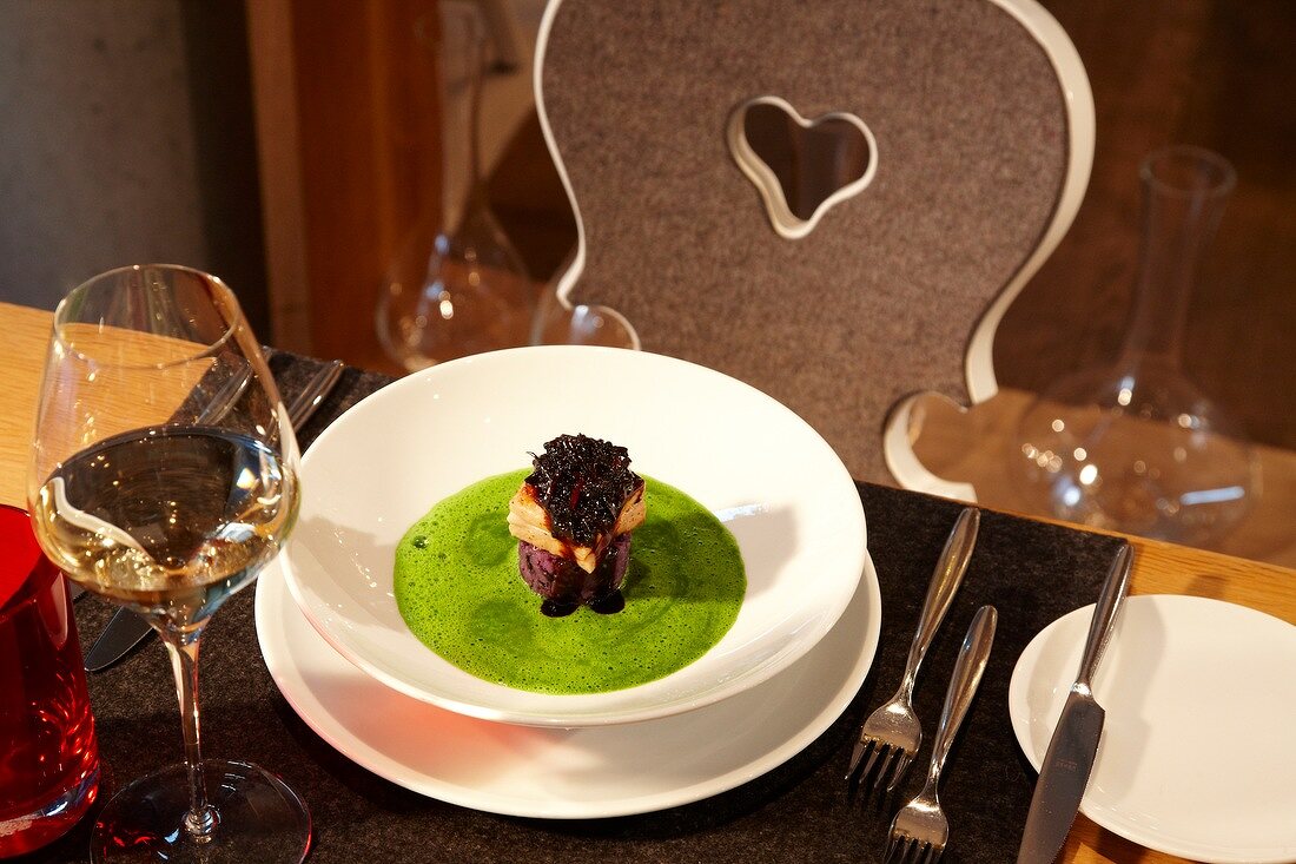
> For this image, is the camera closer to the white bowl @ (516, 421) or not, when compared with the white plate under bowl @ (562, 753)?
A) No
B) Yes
A)
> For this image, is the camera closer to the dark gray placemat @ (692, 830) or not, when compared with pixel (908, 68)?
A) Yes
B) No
A)
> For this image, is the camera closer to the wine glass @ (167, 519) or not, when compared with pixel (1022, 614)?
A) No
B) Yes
B)
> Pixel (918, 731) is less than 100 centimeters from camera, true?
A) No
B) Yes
B)
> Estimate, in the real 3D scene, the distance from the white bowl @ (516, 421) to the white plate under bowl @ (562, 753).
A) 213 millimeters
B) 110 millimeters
A)
